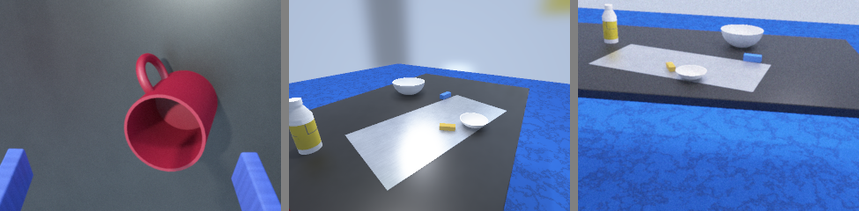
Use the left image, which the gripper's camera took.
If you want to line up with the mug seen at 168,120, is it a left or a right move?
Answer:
right
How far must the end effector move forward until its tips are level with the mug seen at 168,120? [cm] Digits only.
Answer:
19.0
